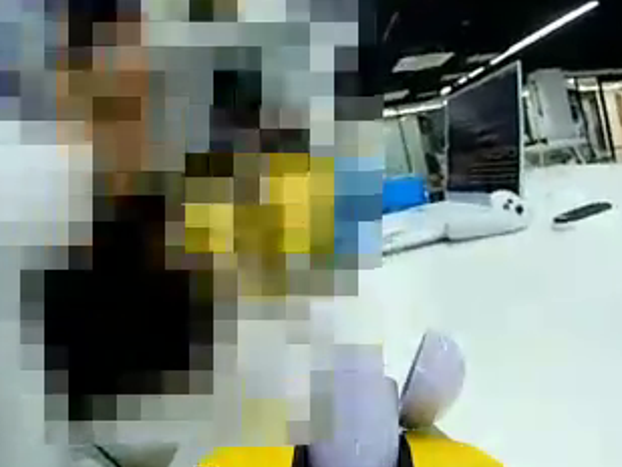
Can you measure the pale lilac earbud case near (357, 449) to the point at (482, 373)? approx. 178 millimeters
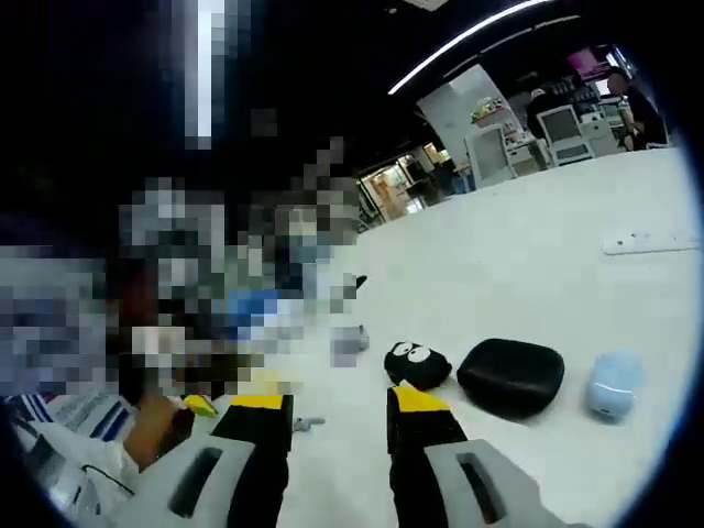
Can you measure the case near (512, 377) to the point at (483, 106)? approx. 3935 millimeters
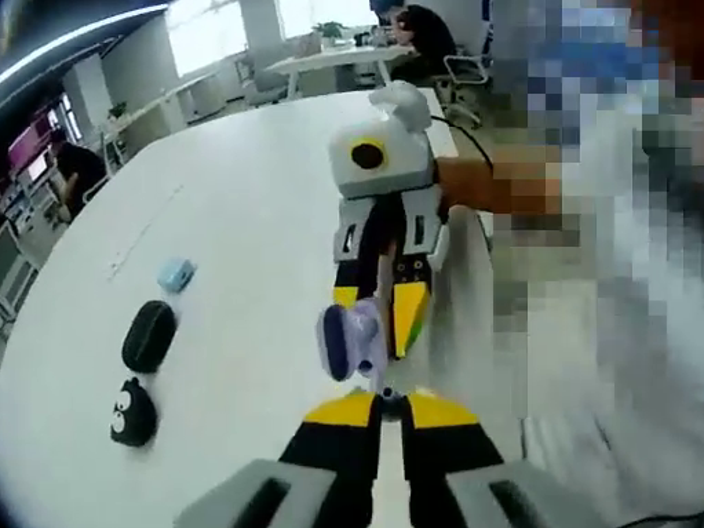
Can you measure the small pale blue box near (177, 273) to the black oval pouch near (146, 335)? approx. 93 millimeters
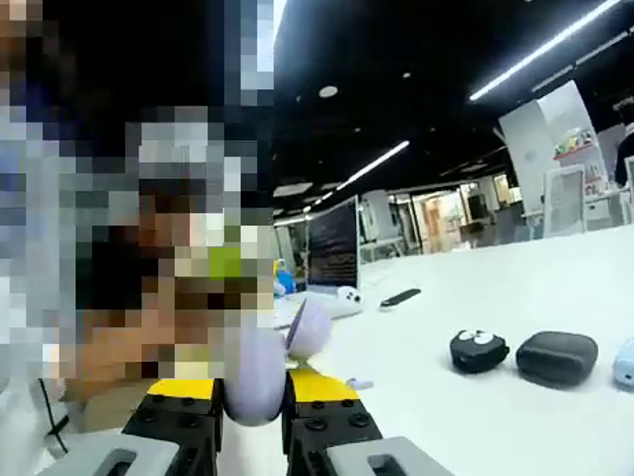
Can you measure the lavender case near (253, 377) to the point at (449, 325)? approx. 402 millimeters
